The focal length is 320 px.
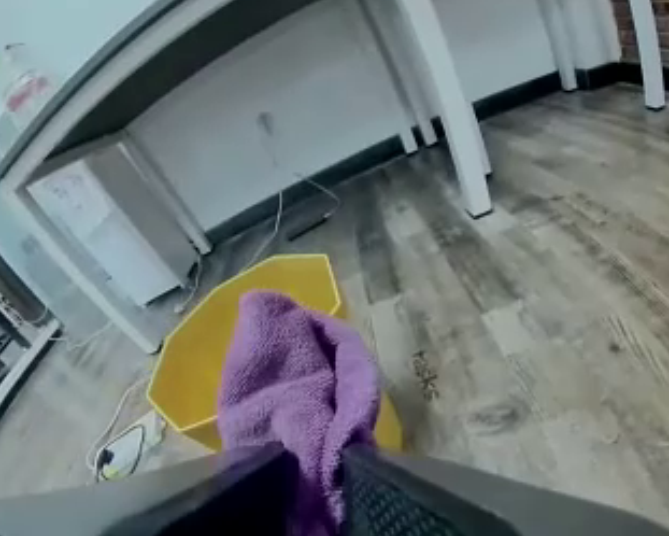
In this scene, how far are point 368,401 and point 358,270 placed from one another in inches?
29.06

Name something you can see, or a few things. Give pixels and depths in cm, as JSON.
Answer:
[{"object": "purple cloth", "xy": [295, 371], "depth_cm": 11.9}]

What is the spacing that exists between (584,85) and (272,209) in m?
1.569

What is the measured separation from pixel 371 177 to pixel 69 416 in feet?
5.086

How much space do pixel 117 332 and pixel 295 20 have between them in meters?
1.575

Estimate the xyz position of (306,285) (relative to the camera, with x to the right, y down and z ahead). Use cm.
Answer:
(-3.3, 2.0, 38.3)

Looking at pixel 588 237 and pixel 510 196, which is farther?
pixel 510 196

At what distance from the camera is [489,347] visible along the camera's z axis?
495 mm

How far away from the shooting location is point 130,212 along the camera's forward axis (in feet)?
3.999

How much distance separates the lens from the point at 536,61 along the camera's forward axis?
122.0 centimetres

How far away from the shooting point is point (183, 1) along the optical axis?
50.4cm

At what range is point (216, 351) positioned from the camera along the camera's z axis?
0.376 m

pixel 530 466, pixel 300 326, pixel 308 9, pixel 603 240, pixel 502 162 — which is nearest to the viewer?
pixel 300 326

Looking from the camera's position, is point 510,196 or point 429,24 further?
point 510,196

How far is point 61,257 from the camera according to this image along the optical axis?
2.548 ft

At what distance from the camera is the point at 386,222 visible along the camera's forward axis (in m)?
0.992

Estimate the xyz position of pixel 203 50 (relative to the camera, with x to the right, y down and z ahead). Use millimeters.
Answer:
(-412, -708, 896)

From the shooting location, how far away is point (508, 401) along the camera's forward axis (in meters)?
0.410
